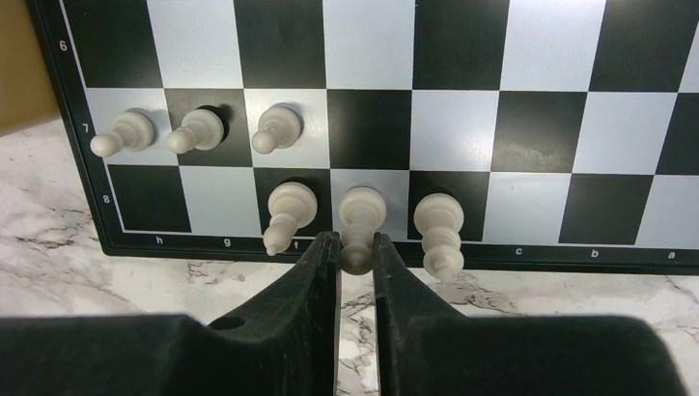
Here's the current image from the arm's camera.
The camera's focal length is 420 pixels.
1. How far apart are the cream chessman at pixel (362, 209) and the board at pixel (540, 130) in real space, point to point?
2.9 in.
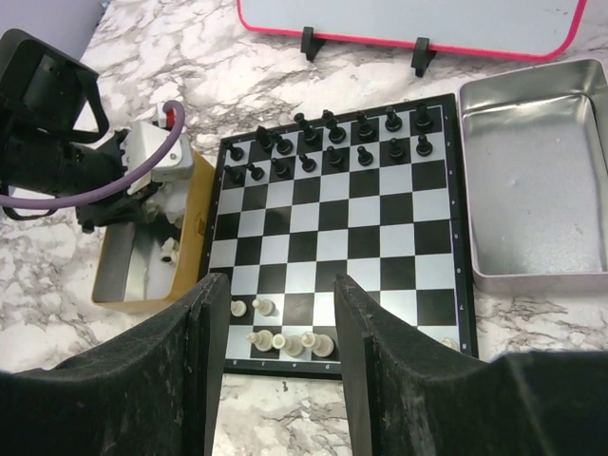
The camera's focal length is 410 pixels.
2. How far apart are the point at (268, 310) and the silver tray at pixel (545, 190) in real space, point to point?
10.8 in.
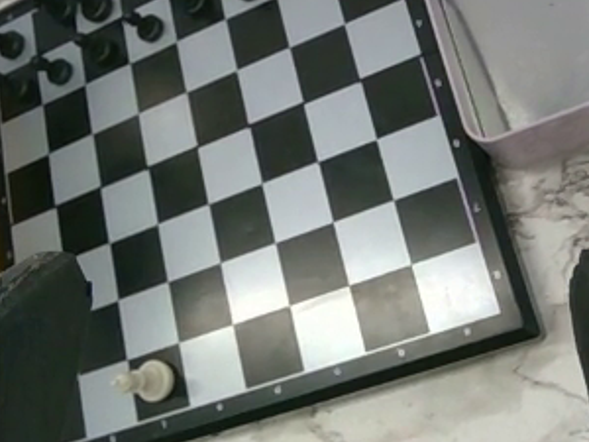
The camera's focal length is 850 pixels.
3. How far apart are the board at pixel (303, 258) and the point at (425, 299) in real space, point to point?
2.5 in.
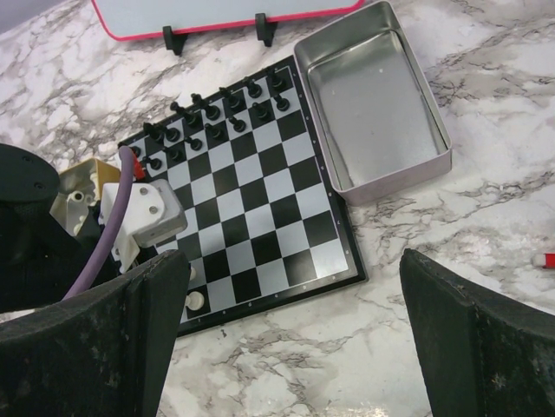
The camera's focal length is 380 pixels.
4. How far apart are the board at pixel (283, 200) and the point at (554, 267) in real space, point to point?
10.1 in.
